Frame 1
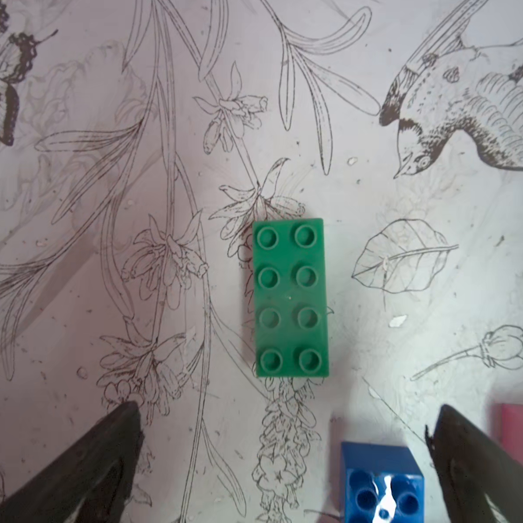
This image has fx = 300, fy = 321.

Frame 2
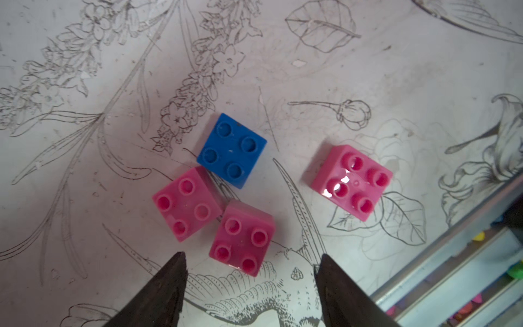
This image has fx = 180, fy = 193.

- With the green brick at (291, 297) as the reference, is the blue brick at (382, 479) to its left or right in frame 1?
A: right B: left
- A
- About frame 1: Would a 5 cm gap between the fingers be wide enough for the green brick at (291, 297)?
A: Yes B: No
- A
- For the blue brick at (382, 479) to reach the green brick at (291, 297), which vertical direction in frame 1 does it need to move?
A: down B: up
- B
